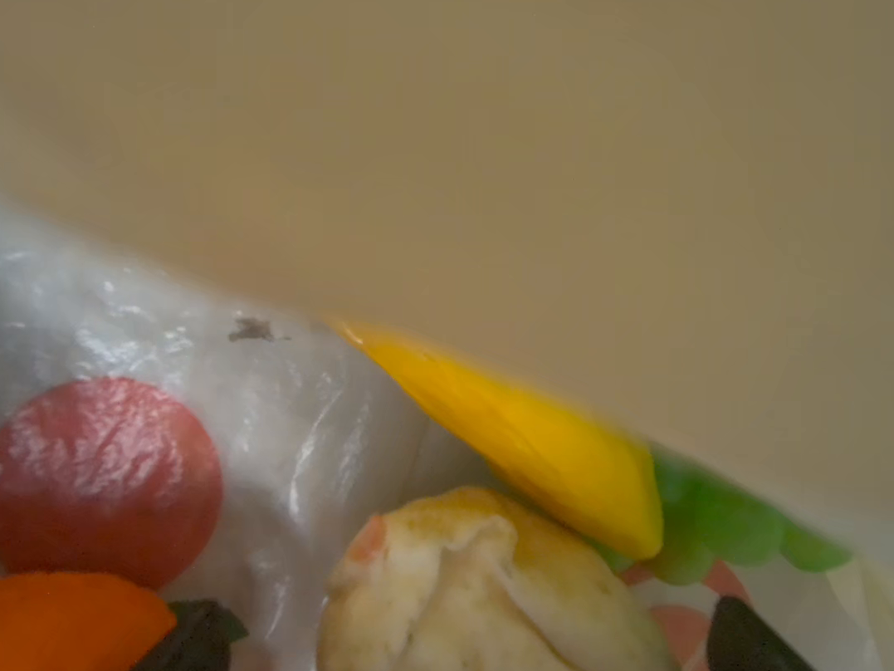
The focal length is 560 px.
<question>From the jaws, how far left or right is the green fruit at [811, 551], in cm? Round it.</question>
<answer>7 to the right</answer>
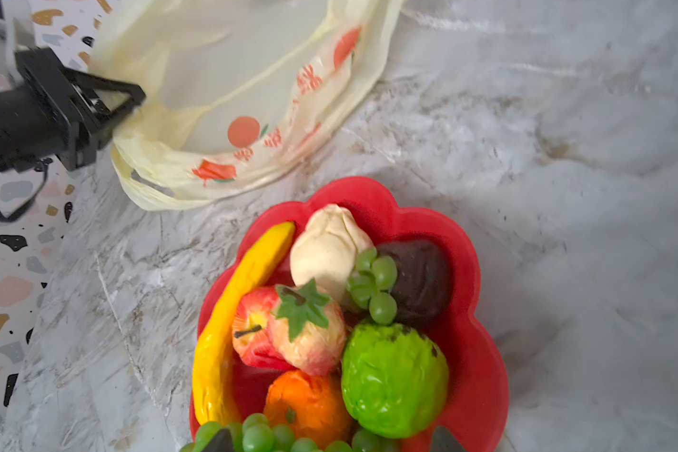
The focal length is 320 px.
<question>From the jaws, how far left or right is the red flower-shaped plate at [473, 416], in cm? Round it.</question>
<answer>8 to the right</answer>
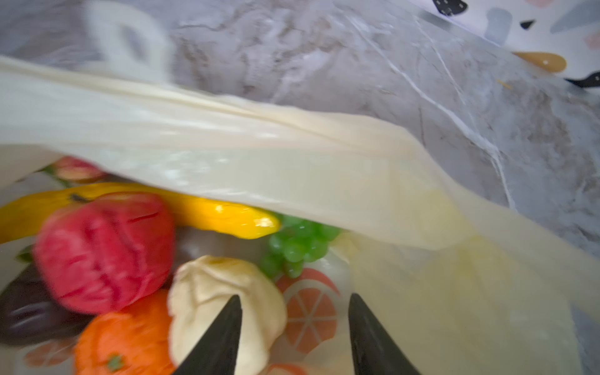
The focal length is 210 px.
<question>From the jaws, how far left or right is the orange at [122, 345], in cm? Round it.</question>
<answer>10 to the left</answer>
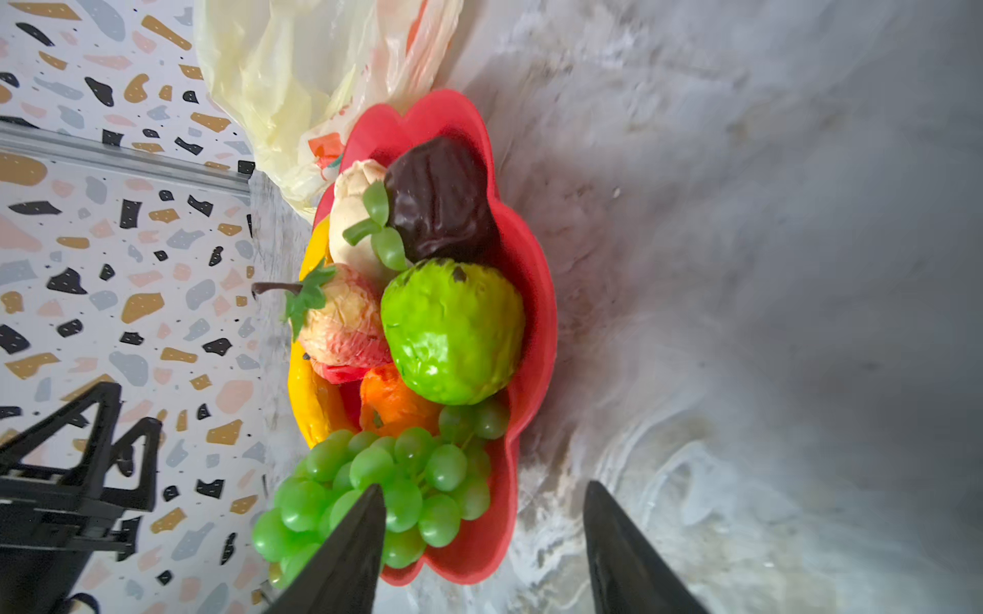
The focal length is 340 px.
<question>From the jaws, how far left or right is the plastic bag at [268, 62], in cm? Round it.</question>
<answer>19 to the left</answer>
